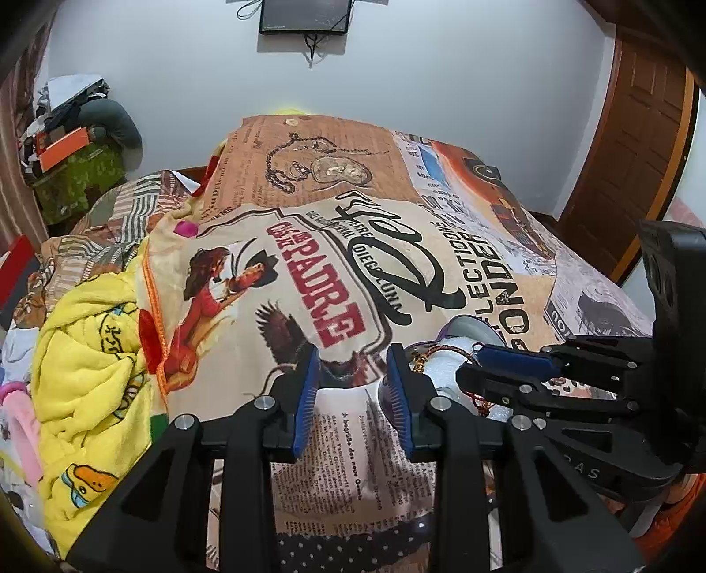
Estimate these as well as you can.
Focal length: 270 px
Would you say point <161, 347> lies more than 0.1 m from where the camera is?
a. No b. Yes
b. Yes

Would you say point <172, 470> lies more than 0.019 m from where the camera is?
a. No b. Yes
b. Yes

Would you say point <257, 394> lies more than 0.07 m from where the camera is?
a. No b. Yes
b. Yes

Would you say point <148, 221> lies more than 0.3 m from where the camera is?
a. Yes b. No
a. Yes

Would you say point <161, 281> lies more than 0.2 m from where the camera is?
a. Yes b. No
a. Yes

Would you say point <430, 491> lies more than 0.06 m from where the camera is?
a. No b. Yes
b. Yes

